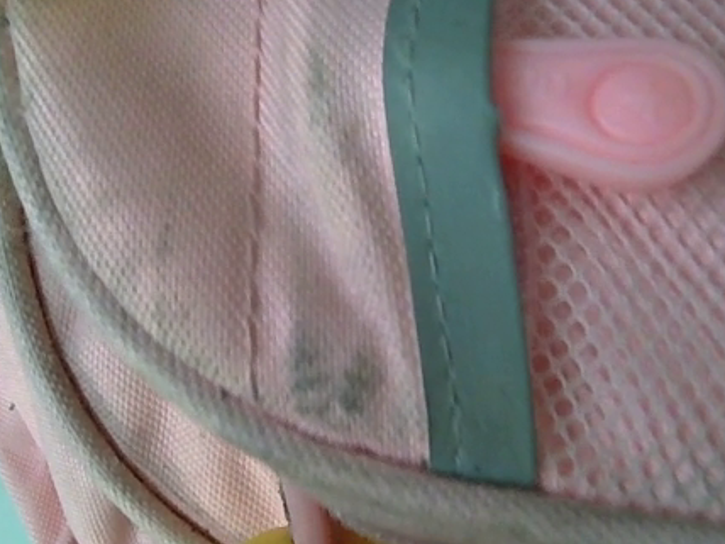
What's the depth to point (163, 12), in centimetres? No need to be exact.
8 cm
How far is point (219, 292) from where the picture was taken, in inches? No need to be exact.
3 in
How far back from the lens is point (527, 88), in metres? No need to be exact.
0.06 m
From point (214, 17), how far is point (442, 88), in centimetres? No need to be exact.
3 cm
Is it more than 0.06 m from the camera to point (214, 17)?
yes
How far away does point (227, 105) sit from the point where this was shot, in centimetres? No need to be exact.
8 cm
